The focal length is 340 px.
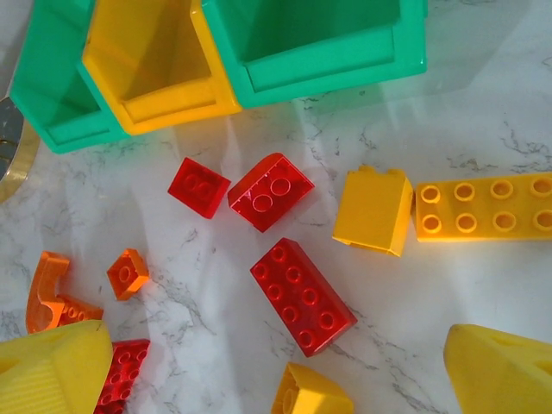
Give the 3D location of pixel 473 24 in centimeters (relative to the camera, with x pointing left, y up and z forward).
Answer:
(-11.9, 11.1, 20.2)

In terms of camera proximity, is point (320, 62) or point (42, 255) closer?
point (320, 62)

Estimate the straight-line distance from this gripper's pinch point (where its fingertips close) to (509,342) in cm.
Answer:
5.6

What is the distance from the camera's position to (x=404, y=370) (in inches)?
7.02

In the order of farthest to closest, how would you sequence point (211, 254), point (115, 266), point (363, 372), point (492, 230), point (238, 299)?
1. point (115, 266)
2. point (211, 254)
3. point (238, 299)
4. point (363, 372)
5. point (492, 230)

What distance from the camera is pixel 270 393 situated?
0.692 ft

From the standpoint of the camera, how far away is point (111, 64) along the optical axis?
0.27 meters

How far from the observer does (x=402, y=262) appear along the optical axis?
0.19 metres

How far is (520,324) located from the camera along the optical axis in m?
0.16

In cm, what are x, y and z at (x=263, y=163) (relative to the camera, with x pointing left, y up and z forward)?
(0.8, 3.0, 21.7)

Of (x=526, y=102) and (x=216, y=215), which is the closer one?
(x=526, y=102)

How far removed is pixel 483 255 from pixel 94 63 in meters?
0.30

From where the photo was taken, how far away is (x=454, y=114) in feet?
0.64

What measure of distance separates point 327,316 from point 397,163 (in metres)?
0.10

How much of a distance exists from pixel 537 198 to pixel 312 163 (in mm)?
127

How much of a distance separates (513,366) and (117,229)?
32.2 cm

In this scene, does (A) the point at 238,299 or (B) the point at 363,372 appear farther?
(A) the point at 238,299

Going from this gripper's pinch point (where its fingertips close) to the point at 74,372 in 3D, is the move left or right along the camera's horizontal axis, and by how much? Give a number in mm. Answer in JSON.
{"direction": "left", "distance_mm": 48}

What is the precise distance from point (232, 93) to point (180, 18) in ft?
0.55

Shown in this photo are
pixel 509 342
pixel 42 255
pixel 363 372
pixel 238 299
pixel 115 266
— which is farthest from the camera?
pixel 42 255

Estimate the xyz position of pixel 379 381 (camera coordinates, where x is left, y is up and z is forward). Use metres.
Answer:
(-0.056, -0.093, 0.183)

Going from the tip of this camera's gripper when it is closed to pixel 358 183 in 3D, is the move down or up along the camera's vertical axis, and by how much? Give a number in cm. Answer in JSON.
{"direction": "up", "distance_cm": 5.0}

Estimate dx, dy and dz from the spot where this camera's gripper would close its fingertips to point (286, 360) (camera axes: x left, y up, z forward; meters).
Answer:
(-0.006, -0.058, 0.117)

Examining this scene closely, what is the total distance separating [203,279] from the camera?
10.13 inches

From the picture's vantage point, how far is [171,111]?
0.27 meters

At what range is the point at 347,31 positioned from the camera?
0.24m

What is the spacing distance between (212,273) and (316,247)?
8.5 cm
